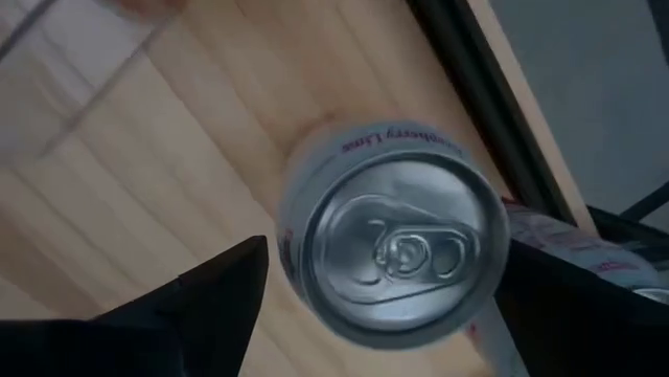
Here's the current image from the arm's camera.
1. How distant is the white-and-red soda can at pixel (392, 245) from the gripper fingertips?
Looks like 0.026 metres.
